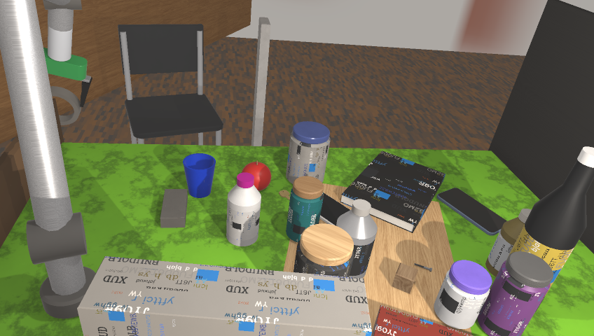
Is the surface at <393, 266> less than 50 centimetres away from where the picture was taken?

Nope

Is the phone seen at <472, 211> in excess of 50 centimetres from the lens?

Yep

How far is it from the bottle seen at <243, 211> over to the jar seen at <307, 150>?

~23.1 centimetres

